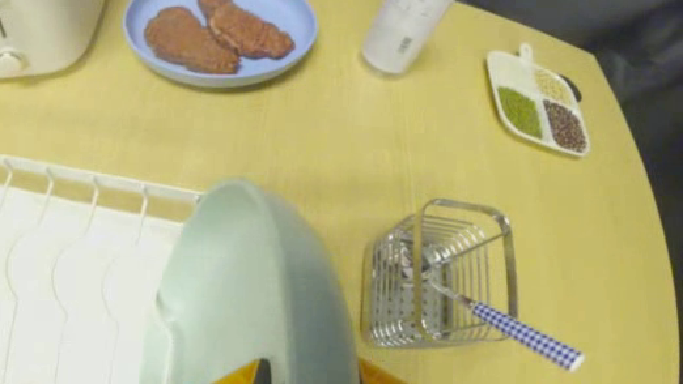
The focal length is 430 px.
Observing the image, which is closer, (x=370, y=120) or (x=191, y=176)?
(x=191, y=176)

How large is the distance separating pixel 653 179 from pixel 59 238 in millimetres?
1124

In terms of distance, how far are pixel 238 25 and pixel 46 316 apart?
0.36m

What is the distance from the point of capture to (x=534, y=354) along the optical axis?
13.95 inches

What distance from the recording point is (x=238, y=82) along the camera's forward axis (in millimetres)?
369

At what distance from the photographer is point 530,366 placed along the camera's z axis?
0.35 metres

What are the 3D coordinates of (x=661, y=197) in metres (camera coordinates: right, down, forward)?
(0.767, 0.010, 0.814)

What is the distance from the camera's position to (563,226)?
1.438ft

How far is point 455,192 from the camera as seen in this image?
1.350 feet

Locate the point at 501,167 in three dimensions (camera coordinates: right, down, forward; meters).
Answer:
(0.176, -0.031, 0.447)

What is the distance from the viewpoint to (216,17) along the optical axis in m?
0.40

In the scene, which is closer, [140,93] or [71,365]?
[71,365]

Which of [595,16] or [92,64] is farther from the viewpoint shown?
[595,16]

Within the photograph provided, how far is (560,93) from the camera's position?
534mm

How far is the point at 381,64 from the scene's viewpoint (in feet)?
1.42

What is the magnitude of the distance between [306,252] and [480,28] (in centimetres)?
58.8

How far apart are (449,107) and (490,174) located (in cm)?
9.9

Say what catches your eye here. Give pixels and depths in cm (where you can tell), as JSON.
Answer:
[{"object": "bottle", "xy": [414, 4], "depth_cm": 36.2}, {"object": "spoon", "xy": [509, 327], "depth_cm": 23.4}, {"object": "bare yellow table", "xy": [359, 133], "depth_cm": 40.8}, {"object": "small divided dish", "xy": [539, 103], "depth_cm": 50.3}, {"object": "small wire basket", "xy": [440, 274]}, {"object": "pale green plate", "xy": [254, 303]}]
